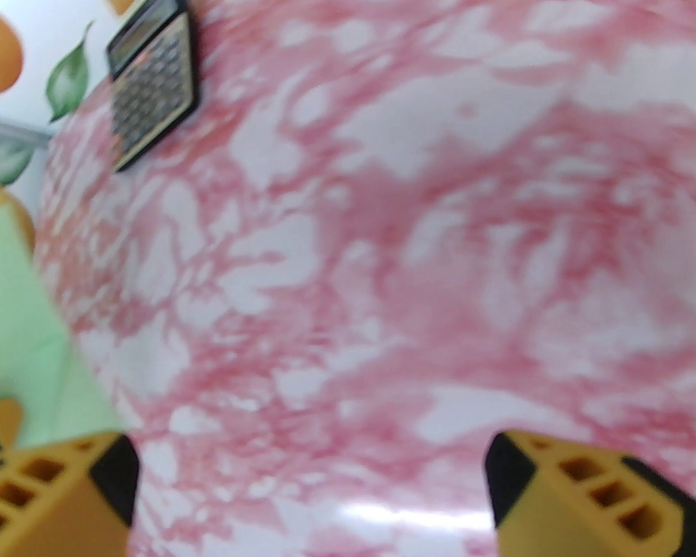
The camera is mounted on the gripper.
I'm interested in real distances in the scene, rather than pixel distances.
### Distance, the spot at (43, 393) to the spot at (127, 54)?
36.5 centimetres or so.

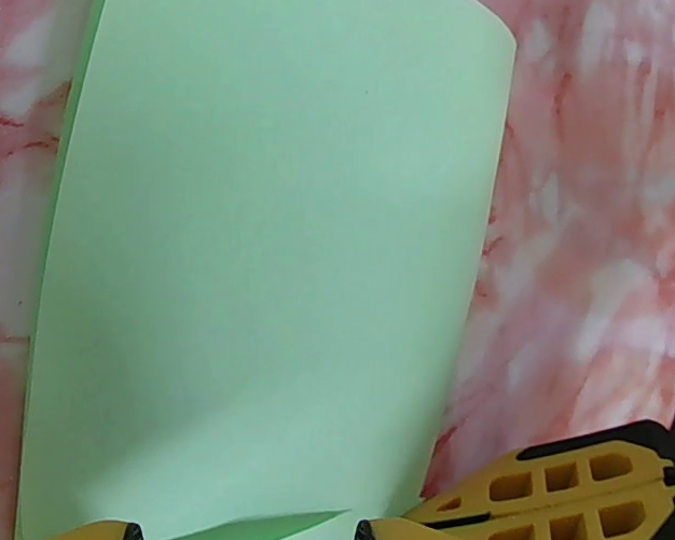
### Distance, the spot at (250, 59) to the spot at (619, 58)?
16.3 centimetres or so.

